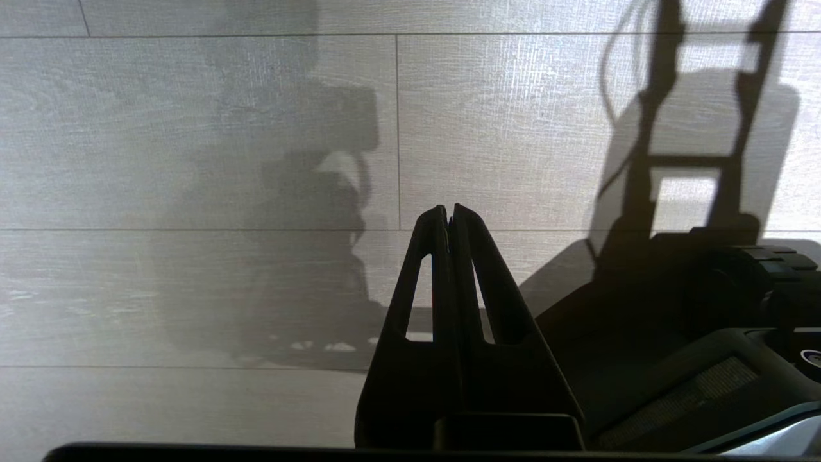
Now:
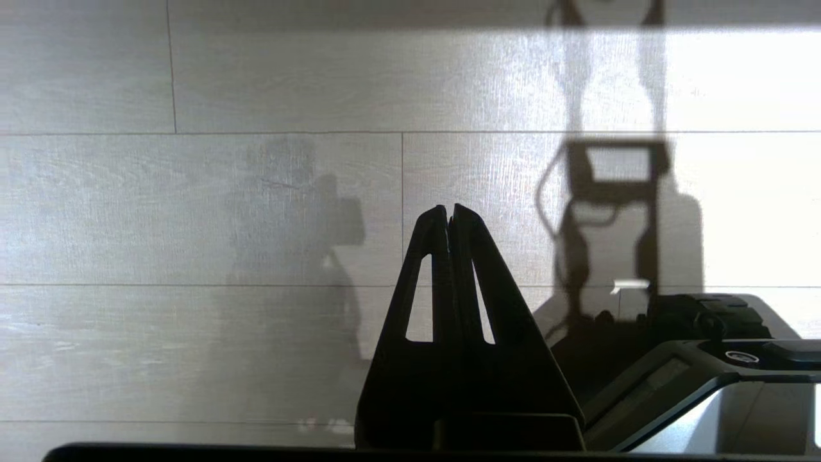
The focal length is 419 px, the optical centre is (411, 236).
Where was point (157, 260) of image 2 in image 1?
[104, 202]
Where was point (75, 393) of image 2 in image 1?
[47, 340]
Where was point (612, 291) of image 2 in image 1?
[650, 236]
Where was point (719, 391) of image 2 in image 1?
[807, 421]
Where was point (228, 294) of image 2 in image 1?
[195, 240]
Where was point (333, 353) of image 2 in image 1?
[322, 302]
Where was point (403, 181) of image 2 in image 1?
[398, 103]
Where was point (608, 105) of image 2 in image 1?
out of view
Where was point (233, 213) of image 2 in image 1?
[186, 145]
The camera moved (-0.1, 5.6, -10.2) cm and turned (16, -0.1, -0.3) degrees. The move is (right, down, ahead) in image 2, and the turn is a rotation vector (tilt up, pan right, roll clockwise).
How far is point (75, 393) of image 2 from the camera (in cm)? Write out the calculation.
In image 1: (47, 340)
Lens distortion: small
With the camera's turn undone = (47, 340) rotated by (-16, 0.1, 0.3) degrees = (4, 475)
Parallax in y = 475 - 393 = 82 px
Pixels from centre = 475 - 236 = 239 px
Depth = (focal length · move down - pixels from centre · move ahead) / parallax = (419 · 5.6 - 239 · (-10.2)) / 82 = (2346.4 - (-2437.8)) / 82 = 4784.2 / 82 = 58.3 cm
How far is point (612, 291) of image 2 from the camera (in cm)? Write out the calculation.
In image 1: (650, 236)
Lens distortion: small
With the camera's turn undone = (650, 236) rotated by (-16, 0.1, 0.3) degrees = (660, 358)
Parallax in y = 358 - 291 = 67 px
Pixels from centre = 358 - 236 = 122 px
Depth = (focal length · move down - pixels from centre · move ahead) / parallax = (419 · 5.6 - 122 · (-10.2)) / 67 = (2346.4 - (-1244.4)) / 67 = 3590.8 / 67 = 53.6 cm
